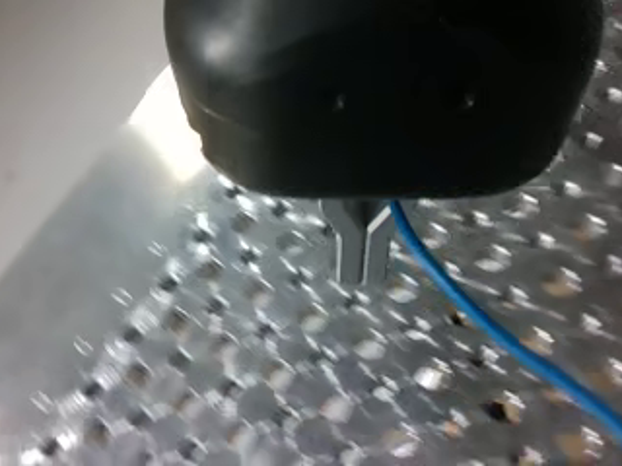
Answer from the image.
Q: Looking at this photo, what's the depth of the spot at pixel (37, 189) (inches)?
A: 9.2
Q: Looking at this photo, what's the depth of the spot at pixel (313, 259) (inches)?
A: 7.5
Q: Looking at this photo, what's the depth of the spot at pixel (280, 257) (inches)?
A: 7.6
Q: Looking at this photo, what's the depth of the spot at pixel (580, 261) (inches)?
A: 6.7
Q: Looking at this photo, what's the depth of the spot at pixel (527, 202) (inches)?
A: 7.2
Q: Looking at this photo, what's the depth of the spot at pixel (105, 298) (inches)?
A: 7.8
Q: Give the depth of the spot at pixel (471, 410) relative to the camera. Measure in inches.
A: 6.2
